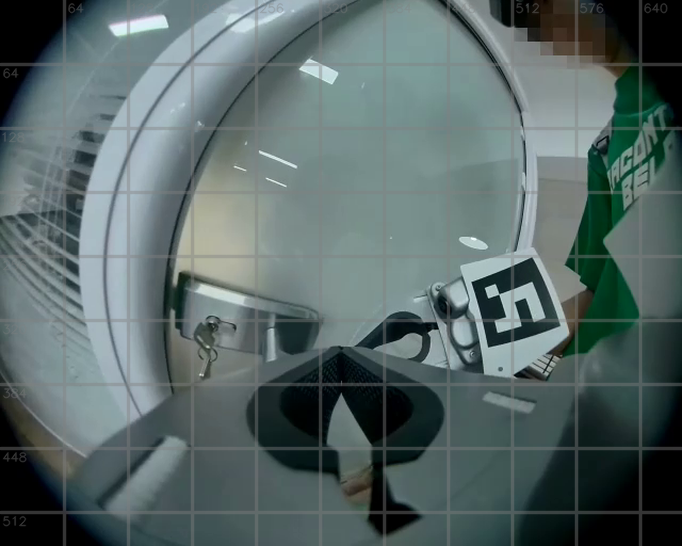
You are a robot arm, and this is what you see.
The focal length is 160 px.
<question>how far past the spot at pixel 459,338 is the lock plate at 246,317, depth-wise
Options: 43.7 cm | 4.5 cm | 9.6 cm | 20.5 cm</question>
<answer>4.5 cm</answer>
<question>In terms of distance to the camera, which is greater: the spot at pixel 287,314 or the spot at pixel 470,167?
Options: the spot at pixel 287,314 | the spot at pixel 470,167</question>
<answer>the spot at pixel 470,167</answer>
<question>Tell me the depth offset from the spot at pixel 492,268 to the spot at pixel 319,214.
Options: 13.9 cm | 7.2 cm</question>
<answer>7.2 cm</answer>
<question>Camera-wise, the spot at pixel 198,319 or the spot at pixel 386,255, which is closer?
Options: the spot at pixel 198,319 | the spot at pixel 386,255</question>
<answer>the spot at pixel 198,319</answer>
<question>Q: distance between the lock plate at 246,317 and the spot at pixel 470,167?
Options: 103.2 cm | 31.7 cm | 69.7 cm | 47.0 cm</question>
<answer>47.0 cm</answer>
